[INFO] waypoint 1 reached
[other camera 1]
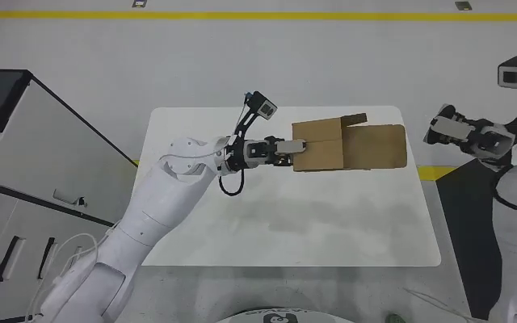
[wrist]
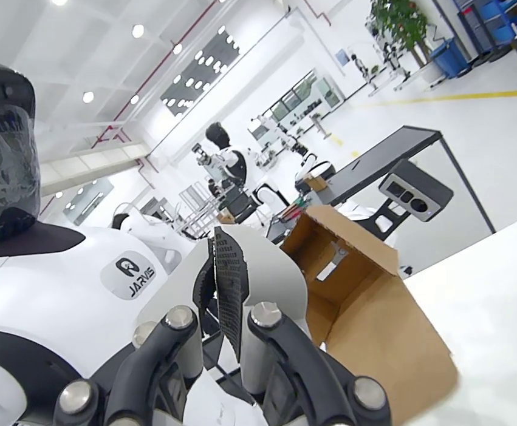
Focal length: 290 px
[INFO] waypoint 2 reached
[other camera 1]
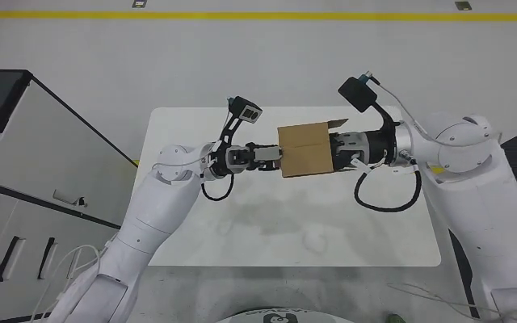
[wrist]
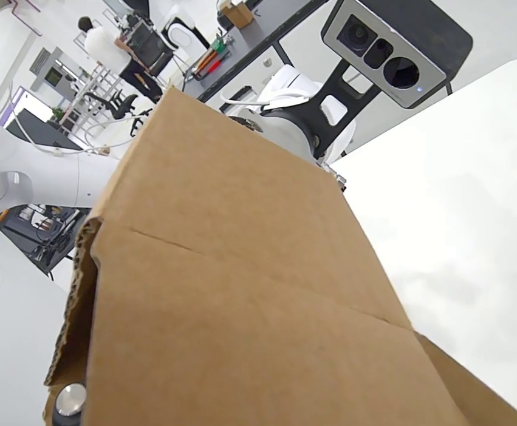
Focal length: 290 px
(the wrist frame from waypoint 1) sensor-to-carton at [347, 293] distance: 0.3 meters
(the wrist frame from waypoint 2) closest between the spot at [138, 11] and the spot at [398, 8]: The spot at [398, 8]
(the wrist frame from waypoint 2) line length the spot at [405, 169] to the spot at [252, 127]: 0.5 meters
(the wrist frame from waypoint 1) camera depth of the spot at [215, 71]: 7.1 meters
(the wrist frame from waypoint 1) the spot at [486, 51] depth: 4.0 meters
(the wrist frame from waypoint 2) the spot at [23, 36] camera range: 5.3 meters
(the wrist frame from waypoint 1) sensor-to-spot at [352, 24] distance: 6.1 meters
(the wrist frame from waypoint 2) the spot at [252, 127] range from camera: 0.2 meters
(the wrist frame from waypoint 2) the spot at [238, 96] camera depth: 0.9 meters
